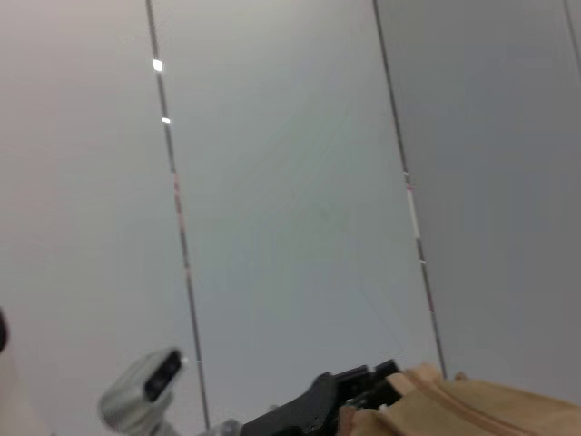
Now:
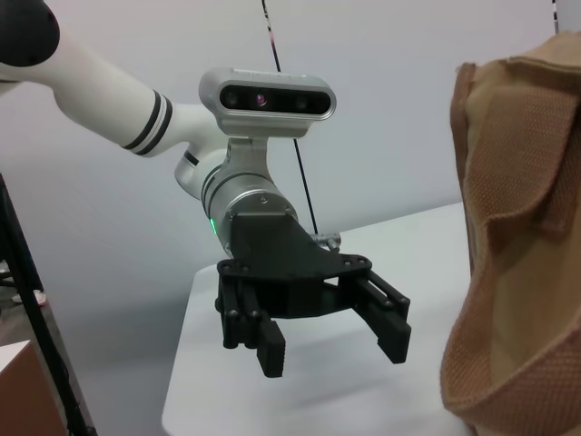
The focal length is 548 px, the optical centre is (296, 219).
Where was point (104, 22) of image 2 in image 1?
[38, 282]
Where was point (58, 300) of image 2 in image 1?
out of view
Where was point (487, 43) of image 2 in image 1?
[378, 322]
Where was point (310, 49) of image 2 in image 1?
[227, 316]
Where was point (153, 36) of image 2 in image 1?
[82, 297]
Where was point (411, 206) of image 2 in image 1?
out of view
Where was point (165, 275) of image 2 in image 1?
out of view
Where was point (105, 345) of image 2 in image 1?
out of view
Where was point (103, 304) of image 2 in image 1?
out of view
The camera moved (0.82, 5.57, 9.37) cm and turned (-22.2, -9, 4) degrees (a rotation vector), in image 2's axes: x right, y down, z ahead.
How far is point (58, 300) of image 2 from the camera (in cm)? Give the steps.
Same point in image 1: out of view, so can't triangulate
Estimated depth ≈ 84.1 cm
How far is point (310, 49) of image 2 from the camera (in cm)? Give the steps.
Same point in image 1: (227, 316)
Lens distortion: small
With the camera's turn undone = (227, 316) rotated by (22.2, 9, -4) degrees = (314, 102)
Parallax in y = 102 - 49 = 53 px
Pixels from centre = 102 - 219 = -117 px
Depth = (focal length * move down - pixels from centre * move ahead) / parallax = (548 * 5.57 - (-117) * 9.37) / 53 = (3052.36 - (-1096.29)) / 53 = 4148.65 / 53 = 78.3 cm
